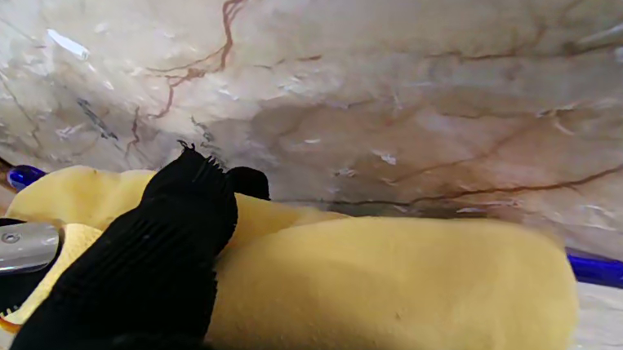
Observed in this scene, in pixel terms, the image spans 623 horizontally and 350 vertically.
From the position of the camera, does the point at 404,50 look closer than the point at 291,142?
Yes

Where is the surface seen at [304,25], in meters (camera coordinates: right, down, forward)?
(-0.001, -0.027, 0.083)

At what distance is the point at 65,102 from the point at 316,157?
0.102 meters

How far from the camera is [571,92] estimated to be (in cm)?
7.3

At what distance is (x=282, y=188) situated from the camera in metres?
0.151

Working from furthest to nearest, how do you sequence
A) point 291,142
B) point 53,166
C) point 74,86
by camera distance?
1. point 53,166
2. point 74,86
3. point 291,142

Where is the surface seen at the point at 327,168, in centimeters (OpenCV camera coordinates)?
(0.4, -0.2, 12.6)

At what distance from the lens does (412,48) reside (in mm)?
78

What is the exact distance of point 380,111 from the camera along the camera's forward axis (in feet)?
0.314

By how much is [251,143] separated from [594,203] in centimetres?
8.6

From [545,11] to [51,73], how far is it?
143 mm

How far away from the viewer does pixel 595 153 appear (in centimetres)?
8.2

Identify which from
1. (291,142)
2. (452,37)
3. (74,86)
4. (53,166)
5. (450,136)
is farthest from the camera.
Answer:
(53,166)

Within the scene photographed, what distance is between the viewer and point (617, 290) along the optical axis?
121 millimetres

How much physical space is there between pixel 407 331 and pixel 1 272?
0.281ft

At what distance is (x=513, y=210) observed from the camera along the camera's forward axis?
108 mm

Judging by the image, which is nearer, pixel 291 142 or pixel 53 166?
pixel 291 142

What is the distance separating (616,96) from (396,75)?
0.035 m

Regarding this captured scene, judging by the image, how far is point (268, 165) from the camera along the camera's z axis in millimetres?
139

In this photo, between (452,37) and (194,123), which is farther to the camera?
(194,123)

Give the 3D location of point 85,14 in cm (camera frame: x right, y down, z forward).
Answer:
(-5.5, -3.9, 10.8)

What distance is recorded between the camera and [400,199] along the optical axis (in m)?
0.125
